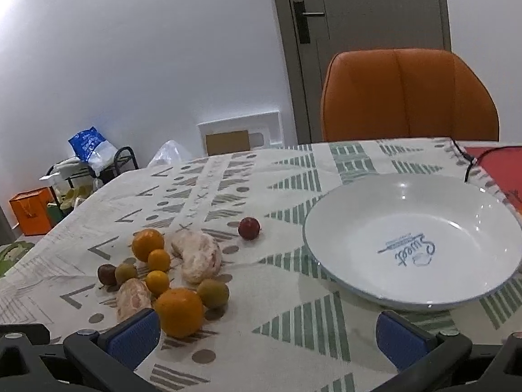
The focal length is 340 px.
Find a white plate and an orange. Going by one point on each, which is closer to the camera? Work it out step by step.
White plate: at (409, 241), depth ≈ 31.8 cm
Orange: at (180, 308), depth ≈ 25.7 cm
Compare the depths: 25.7 < 31.8
Answer: orange
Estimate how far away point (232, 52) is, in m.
1.615
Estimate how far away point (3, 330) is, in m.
0.159
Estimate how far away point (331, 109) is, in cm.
74.0
